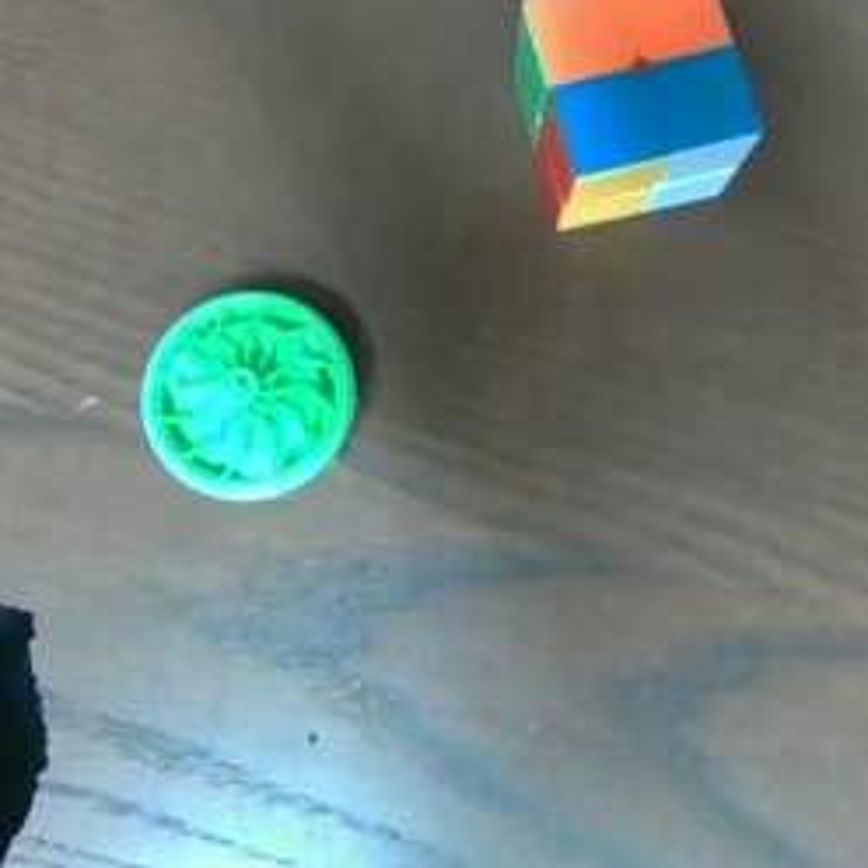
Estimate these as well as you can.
**Question:** After rotating the image 360 degrees, does the green round toy at pixel (250, 386) appear to the left of the multicoloured cube at pixel (635, 96)?
a) no
b) yes
**Answer:** b

**Question:** To slide the green round toy at pixel (250, 386) away from the multicoloured cube at pixel (635, 96), which way should I push it, left or right, from the camera's view?
a) right
b) left
**Answer:** b

